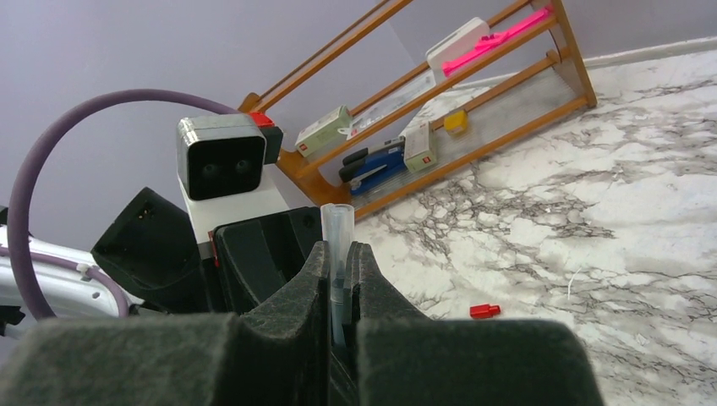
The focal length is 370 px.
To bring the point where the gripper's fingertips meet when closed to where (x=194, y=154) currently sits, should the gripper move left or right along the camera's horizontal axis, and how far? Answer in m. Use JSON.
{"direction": "left", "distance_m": 0.076}

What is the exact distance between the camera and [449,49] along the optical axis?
1.913 ft

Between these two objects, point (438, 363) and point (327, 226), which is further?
point (327, 226)

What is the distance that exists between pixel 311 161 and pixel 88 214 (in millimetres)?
394

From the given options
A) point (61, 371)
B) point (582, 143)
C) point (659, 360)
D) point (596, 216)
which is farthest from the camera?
point (582, 143)

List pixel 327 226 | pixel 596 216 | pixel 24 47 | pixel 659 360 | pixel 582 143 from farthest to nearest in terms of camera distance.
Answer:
pixel 24 47, pixel 582 143, pixel 596 216, pixel 659 360, pixel 327 226

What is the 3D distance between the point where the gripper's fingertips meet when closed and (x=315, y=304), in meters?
0.06

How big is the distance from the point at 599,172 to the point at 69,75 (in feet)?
2.65

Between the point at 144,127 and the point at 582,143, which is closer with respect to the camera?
the point at 582,143

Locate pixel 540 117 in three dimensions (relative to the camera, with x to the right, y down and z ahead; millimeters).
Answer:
(285, -139, 579)

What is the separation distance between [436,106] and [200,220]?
30.01 inches

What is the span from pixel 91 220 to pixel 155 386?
29.39 inches

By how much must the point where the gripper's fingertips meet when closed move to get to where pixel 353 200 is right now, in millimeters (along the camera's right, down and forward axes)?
(-11, -30, 652)

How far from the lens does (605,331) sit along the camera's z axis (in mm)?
343

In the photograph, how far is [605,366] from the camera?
1.066 ft

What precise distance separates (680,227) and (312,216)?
38.2 cm

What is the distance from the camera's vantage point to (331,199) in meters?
0.75

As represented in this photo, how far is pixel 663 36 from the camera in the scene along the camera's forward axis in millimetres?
551

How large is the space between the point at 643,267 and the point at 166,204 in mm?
433

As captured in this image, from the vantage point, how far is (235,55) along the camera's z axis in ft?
2.36

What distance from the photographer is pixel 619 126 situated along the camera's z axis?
1.637ft

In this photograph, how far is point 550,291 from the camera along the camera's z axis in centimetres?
40.2

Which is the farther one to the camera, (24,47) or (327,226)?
(24,47)

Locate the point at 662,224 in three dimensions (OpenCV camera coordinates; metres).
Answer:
(0.313, 0.020, 0.377)

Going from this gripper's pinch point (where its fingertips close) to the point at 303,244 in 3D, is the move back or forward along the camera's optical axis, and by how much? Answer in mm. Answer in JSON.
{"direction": "forward", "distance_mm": 51}

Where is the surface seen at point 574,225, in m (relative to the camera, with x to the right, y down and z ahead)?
(0.257, 0.024, 0.439)

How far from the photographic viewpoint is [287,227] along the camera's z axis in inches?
7.97
